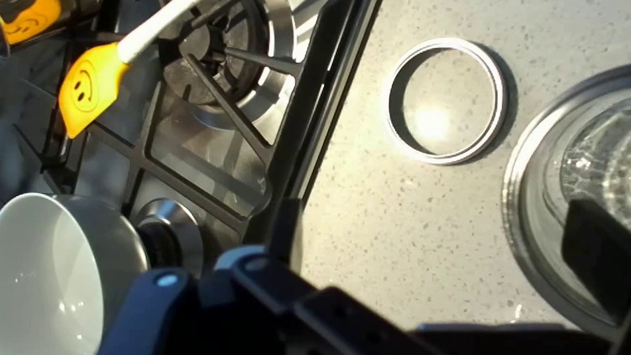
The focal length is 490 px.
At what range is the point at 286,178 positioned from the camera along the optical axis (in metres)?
0.39

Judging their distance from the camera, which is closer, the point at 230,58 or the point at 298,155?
the point at 298,155

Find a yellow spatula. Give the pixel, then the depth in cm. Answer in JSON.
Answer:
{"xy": [95, 86], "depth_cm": 46.7}

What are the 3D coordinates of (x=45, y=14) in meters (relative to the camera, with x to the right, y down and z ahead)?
(-0.237, -0.144, 0.438)

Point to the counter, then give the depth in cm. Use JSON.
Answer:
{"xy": [370, 272], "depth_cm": 38.1}

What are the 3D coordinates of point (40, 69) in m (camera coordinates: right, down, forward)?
(-0.312, -0.123, 0.568)

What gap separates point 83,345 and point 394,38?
393 millimetres

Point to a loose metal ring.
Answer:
(445, 159)

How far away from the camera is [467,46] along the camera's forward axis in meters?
0.32

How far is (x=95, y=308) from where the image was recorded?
470 mm

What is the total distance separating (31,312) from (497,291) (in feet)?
1.39

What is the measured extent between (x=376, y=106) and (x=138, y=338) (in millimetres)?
300

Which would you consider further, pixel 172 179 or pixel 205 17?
pixel 172 179

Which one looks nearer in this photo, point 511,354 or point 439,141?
point 511,354

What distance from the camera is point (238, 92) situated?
1.467 ft

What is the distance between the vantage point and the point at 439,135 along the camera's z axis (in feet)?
1.13

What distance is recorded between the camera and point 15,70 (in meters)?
0.59

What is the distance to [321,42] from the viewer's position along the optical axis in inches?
13.84

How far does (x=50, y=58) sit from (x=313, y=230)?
0.37m

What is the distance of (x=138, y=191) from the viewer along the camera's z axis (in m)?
0.46
